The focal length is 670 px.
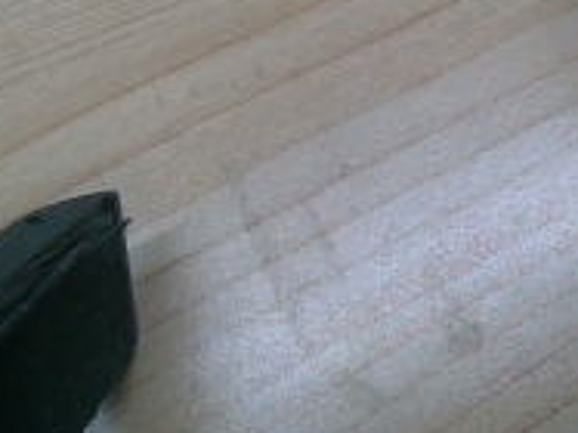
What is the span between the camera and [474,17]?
0.366ft

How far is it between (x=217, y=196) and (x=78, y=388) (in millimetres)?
38

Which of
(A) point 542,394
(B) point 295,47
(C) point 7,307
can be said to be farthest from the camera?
(B) point 295,47

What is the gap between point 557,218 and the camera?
0.099m

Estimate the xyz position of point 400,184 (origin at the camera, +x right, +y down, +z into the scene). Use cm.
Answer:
(1.8, -0.5, 10.5)

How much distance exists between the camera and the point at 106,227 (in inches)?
3.31

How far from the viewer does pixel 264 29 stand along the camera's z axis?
0.117 meters

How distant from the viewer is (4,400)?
68mm

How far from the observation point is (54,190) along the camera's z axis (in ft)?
0.373

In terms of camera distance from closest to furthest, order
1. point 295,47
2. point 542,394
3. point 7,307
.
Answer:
point 7,307, point 542,394, point 295,47

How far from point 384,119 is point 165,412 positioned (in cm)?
5.5

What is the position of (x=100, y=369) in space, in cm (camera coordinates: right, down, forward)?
(-2.2, 1.8, 8.4)

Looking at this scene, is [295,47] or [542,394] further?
[295,47]

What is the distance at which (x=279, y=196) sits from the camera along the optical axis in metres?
0.107

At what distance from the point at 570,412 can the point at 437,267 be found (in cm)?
2.8

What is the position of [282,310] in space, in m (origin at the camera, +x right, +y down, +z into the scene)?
(-0.001, 0.014, 0.102)

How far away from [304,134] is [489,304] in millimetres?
40

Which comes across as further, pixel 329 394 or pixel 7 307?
pixel 329 394

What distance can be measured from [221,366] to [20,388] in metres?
0.035

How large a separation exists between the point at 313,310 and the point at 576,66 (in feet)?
0.194

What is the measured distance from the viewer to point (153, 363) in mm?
103

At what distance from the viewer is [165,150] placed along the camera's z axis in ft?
0.370

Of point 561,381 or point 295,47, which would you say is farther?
point 295,47
